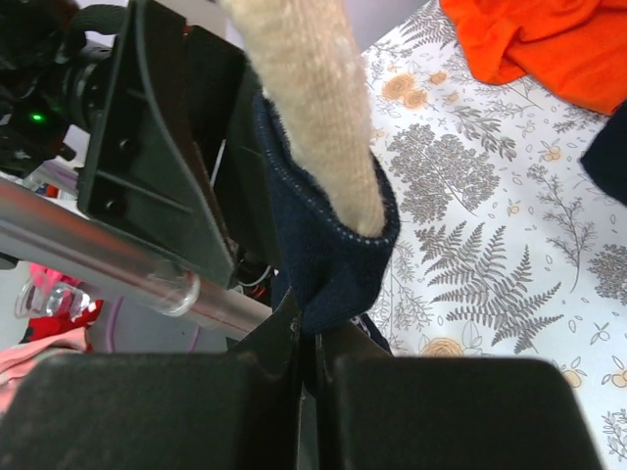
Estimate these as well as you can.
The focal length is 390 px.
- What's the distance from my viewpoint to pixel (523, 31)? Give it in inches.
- 17.0 in
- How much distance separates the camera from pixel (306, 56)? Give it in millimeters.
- 56 mm
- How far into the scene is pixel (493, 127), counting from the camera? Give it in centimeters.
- 42.0 cm
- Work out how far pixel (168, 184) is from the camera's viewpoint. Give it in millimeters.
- 168 mm
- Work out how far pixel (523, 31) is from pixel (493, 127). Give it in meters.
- 0.121 m
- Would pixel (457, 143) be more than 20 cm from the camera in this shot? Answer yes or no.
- yes
